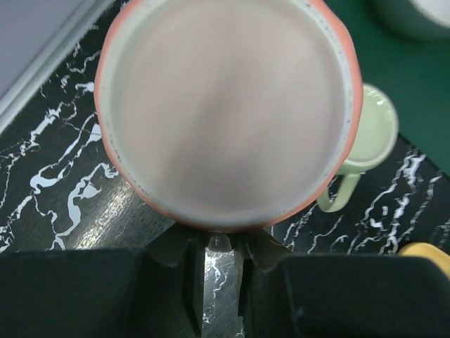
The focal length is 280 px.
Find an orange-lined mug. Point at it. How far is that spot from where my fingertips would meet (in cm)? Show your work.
Where the fingertips would meet: pixel (222, 207), depth ≈ 14.9 cm
Orange-lined mug: pixel (228, 101), depth ≈ 8.6 cm
Ahead = object depth - fingertip depth = 8.6 - 14.9 = -6.3 cm
Right of the fingertips ≈ 0.3 cm
Down from the fingertips ≈ -4.1 cm
Straight-line distance = √(ahead² + right² + down²) = √((-6.3)² + 0.3² + (-4.1)²) = 7.5 cm
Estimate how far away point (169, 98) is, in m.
0.09
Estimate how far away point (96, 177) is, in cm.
28.7
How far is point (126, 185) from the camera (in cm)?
29.3
